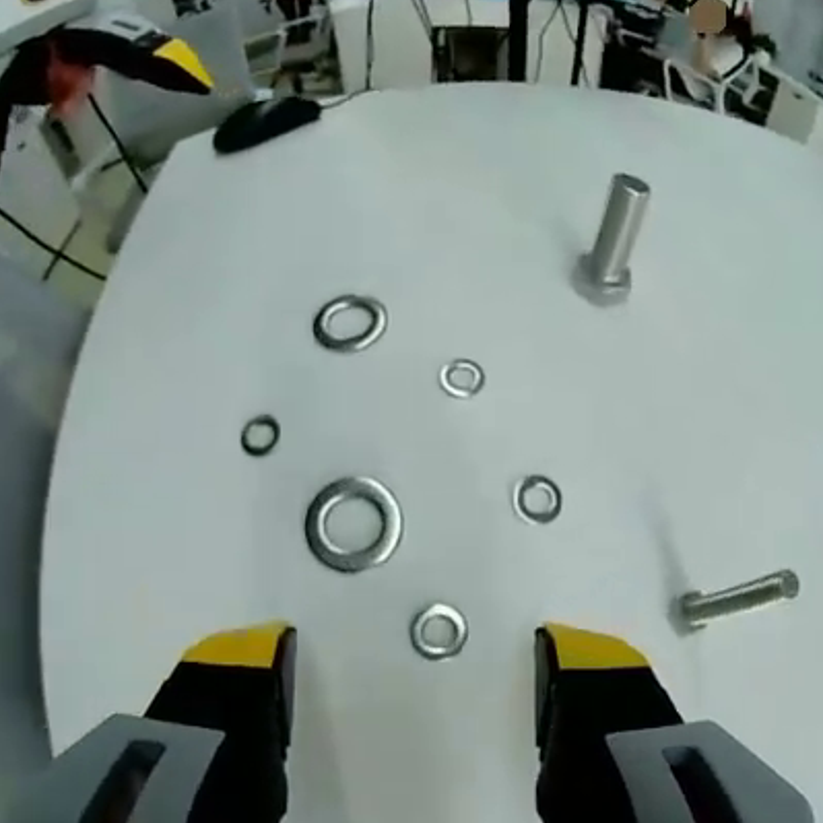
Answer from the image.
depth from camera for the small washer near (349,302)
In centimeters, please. 20.6 cm
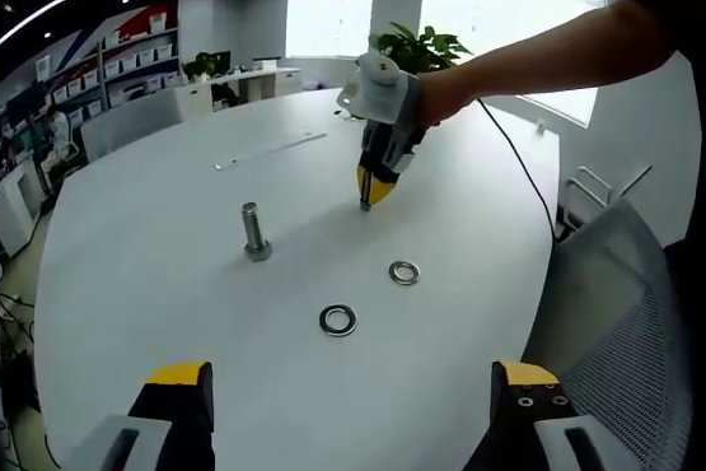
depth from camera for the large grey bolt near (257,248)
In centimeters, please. 29.4 cm
